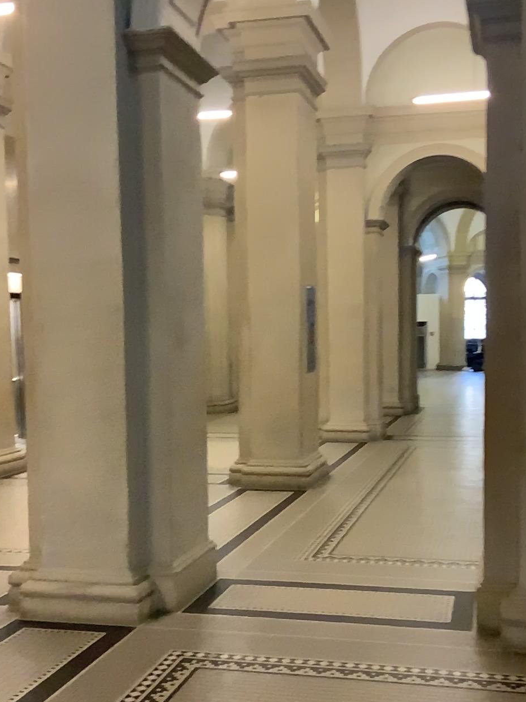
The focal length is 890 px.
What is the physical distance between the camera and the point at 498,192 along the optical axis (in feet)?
14.4

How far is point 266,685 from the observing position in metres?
3.87

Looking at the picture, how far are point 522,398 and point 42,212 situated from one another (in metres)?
2.76

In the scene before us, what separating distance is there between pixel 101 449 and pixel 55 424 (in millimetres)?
288

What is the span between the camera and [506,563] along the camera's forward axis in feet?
14.7

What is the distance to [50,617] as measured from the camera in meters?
4.83

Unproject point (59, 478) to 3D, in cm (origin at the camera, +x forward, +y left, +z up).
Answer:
(501, 113, -71)

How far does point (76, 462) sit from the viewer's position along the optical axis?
4.99 m

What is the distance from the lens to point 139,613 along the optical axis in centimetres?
484

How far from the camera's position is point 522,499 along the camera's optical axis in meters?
4.42

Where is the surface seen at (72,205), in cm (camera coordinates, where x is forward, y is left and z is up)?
(497, 104, 79)

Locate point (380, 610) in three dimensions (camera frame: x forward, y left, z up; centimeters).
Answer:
(478, -63, -141)

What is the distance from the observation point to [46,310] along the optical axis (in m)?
4.98

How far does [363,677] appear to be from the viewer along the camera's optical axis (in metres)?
3.93
